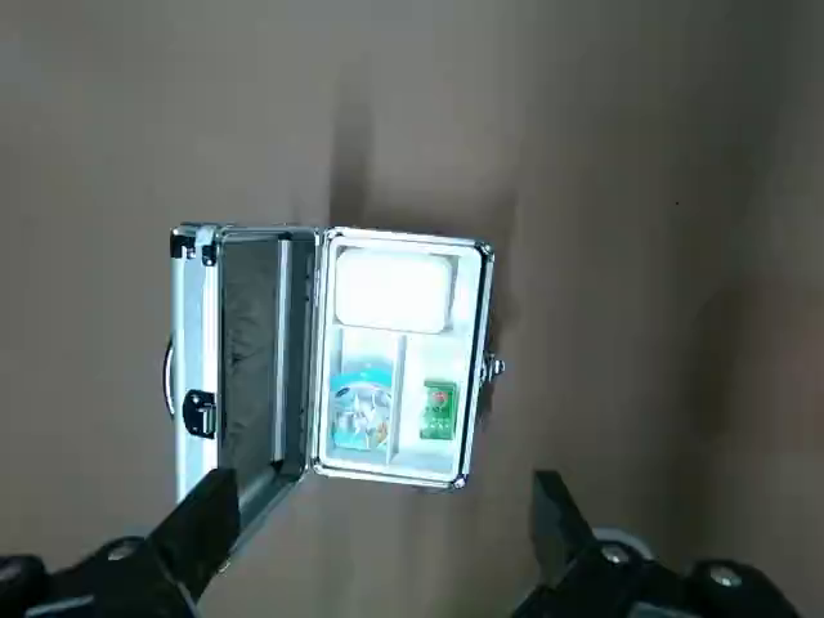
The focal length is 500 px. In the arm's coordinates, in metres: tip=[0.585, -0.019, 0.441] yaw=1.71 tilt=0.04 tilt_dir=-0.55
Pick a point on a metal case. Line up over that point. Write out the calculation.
Metal case: pixel (327, 353)
Going straight down, the gripper lands at: (420, 313)
Offset right in the image ≈ -0.094 m
Offset up in the image ≈ -0.041 m
Image right, in the arm's axes = (cos(yaw), sin(yaw)) = (cos(1.71), sin(1.71)) = (-0.139, 0.990)
Image up, in the arm's axes = (-sin(yaw), cos(yaw)) = (-0.990, -0.139)
Move = offset right × image right + offset up × image up = -0.094 × (-0.139, 0.990) + (-0.041) × (-0.990, -0.139) = (0.054, -0.087) m
New position = tip + move = (0.585, -0.019) + (0.054, -0.087) = (0.639, -0.106) m
Distance to move = √(0.054² + (-0.087)²) = 0.102 m
Lined up before moving (within 0.02 m)? 0.102 ≥ 0.02, so no
